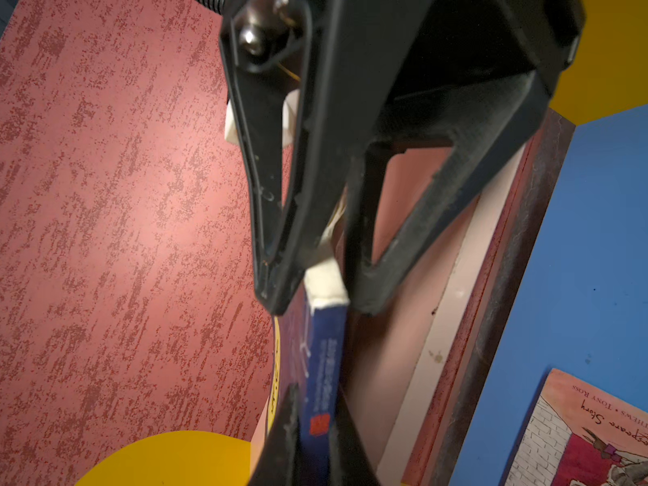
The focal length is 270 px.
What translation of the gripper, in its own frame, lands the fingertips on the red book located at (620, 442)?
right by 25.5 cm, down by 15.1 cm, forward by 6.8 cm
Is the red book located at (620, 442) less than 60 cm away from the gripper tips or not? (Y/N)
Y
